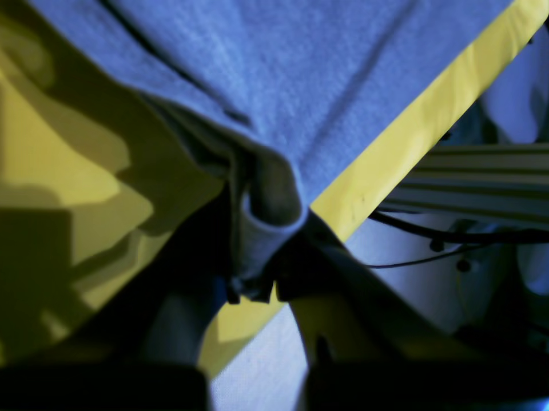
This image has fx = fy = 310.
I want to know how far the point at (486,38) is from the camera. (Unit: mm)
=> 285 mm
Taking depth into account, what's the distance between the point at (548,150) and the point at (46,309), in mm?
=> 395 mm
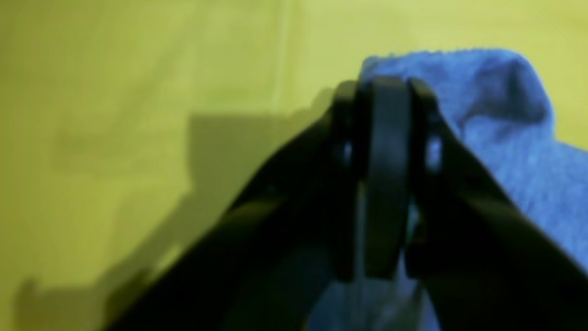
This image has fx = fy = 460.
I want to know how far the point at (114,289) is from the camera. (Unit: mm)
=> 180 mm
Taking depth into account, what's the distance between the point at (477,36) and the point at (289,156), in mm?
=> 162 mm
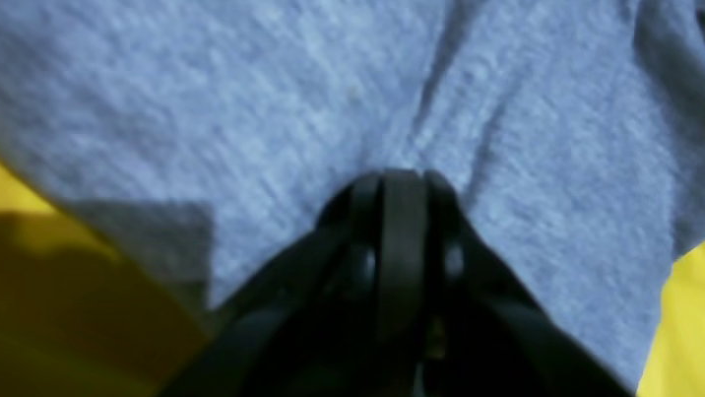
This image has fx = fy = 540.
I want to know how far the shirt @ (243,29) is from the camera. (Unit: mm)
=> 97 mm
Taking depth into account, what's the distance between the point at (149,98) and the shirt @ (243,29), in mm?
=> 20 mm
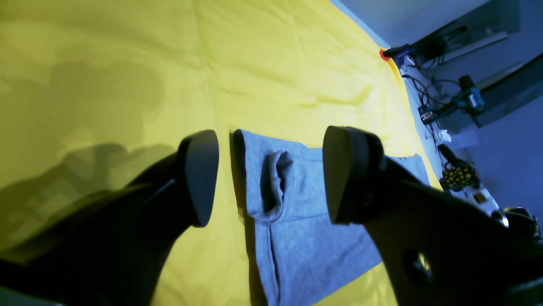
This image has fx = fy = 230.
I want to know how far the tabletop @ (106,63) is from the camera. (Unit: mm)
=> 196 mm
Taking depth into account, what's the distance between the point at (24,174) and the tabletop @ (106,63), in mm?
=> 105 mm
